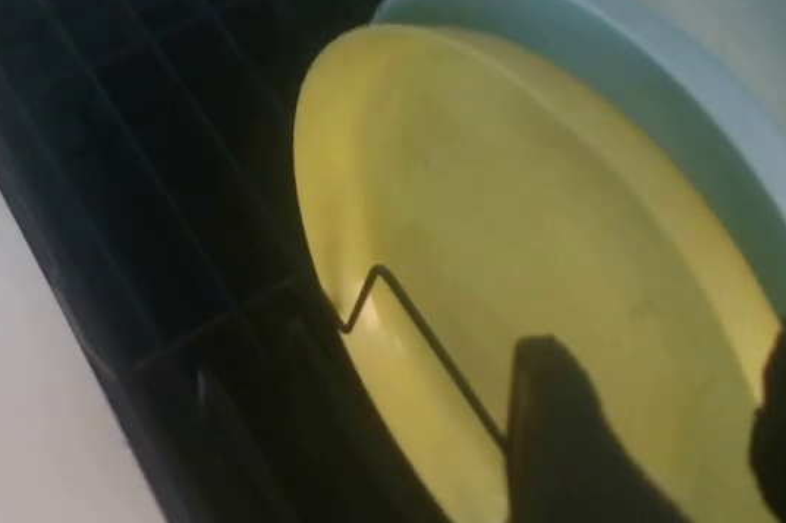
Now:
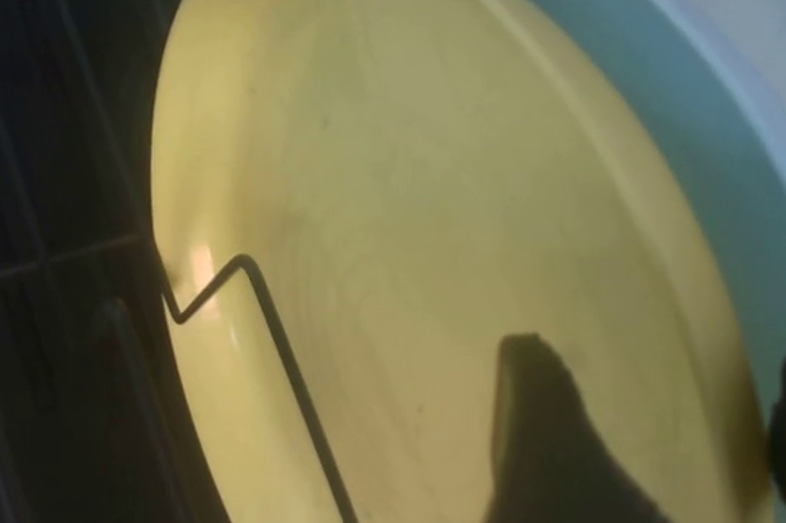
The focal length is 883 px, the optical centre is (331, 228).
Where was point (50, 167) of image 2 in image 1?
[220, 244]
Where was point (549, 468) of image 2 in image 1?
on the gripper
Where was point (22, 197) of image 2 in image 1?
[205, 271]
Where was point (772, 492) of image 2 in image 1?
on the gripper
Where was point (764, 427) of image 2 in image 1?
on the gripper
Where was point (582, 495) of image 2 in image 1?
on the gripper
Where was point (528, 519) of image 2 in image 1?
on the gripper
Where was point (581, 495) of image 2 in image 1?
on the gripper
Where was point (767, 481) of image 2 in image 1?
on the gripper
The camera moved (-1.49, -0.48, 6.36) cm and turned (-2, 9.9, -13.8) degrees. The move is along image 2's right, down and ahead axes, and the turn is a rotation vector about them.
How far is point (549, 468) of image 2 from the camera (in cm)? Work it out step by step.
In image 1: it moves with the camera, so can't triangulate
Estimated depth ≈ 8.0 cm
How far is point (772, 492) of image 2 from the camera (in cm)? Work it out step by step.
In image 1: it moves with the camera, so can't triangulate
Estimated depth ≈ 11.2 cm
